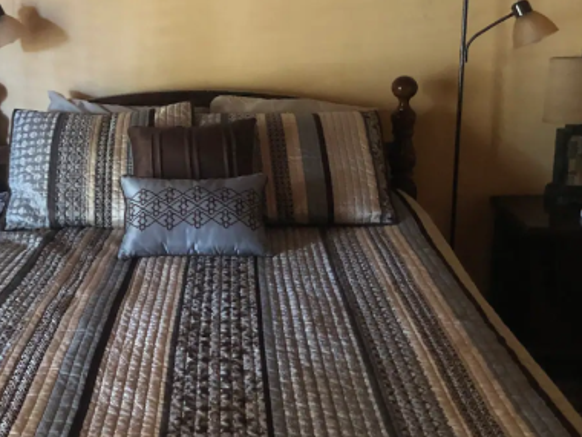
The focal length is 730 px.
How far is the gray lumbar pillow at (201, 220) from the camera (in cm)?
187.9
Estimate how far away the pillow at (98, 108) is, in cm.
242.6
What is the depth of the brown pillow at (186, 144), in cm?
202.0
